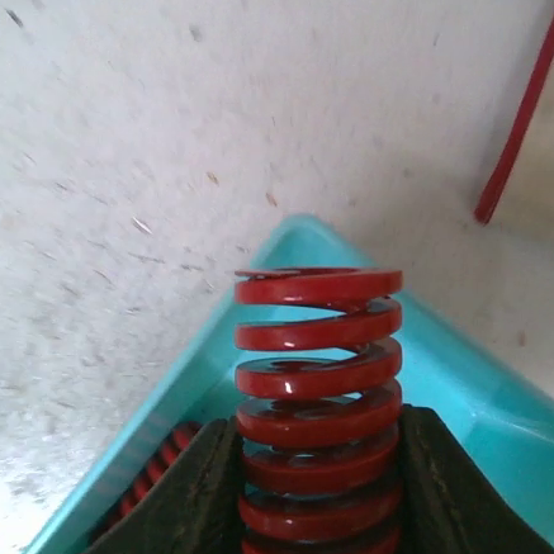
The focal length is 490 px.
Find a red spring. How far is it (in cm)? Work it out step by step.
Position in the image: (320, 506)
Edge pixels: (237, 420), (396, 420)
Size in pixels = 396 - 237 = 159 px
True size ≈ 2.7 cm
Distance from the camera = focal length * true size / size in pixels = 490 * 2.7 / 159 = 8.3 cm
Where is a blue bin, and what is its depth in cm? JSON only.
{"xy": [543, 458], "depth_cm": 14.9}
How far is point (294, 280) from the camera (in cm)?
8.4
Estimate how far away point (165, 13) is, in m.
0.210
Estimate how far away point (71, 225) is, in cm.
19.8
